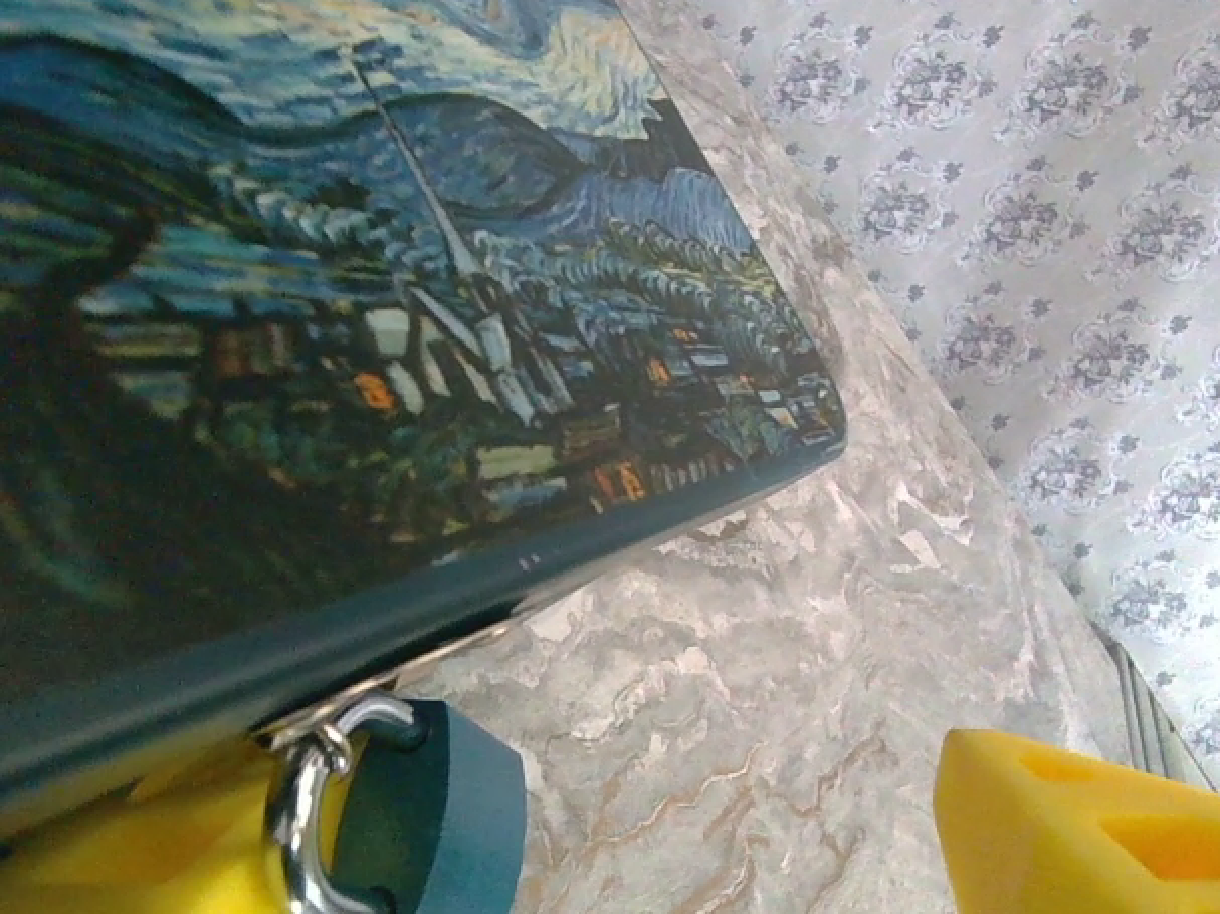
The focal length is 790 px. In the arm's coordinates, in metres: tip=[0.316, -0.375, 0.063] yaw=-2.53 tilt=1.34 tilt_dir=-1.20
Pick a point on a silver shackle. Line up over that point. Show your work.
Silver shackle: at (302, 830)
Where the gripper would land: (432, 871)
Gap right in the image ~ -0.036 m
Gap up in the image ~ -0.015 m (as if seen from straight overhead; perspective puts the point's pixel above the landing spot)
Image right, in the arm's axes = (cos(yaw), sin(yaw)) = (cos(-2.53), sin(-2.53)) = (-0.819, -0.574)
Image up, in the arm's axes = (-sin(yaw), cos(yaw)) = (0.574, -0.819)
Move = gap right * image right + gap up * image up = -0.036 * (-0.819, -0.574) + (-0.015) * (0.574, -0.819) = (0.021, 0.033) m
Target = tip + move = (0.316, -0.375) + (0.021, 0.033) = (0.337, -0.342) m
Distance to move = sqrt(0.021**2 + 0.033**2) = 0.039 m
Lined up already (within 0.02 m)? 0.039 >= 0.02, so no
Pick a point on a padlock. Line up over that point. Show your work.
Padlock: at (413, 840)
Where the gripper would land: (432, 871)
Gap right in the image ~ -0.022 m
Gap up in the image ~ -0.011 m (as if seen from straight overhead; perspective puts the point's pixel above the landing spot)
Image right, in the arm's axes = (cos(yaw), sin(yaw)) = (cos(-2.53), sin(-2.53)) = (-0.819, -0.574)
Image up, in the arm's axes = (-sin(yaw), cos(yaw)) = (0.574, -0.819)
Move = gap right * image right + gap up * image up = -0.022 * (-0.819, -0.574) + (-0.011) * (0.574, -0.819) = (0.012, 0.022) m
Target = tip + move = (0.316, -0.375) + (0.012, 0.022) = (0.328, -0.353) m
Distance to move = sqrt(0.012**2 + 0.022**2) = 0.025 m
Lined up already (within 0.02 m)? 0.025 >= 0.02, so no
